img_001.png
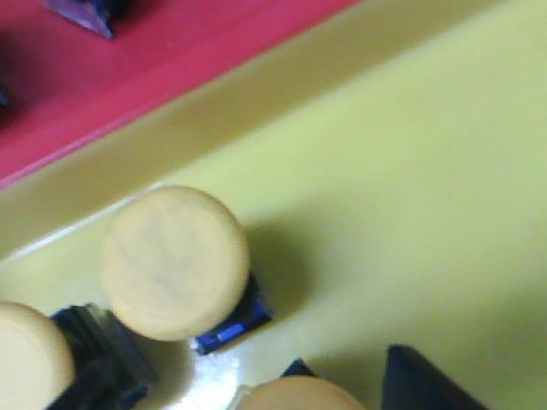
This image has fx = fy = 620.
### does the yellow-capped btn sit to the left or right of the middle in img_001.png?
left

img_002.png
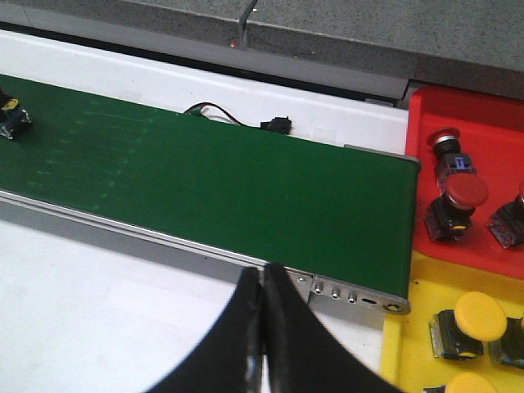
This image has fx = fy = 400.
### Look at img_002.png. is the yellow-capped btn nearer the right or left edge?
right

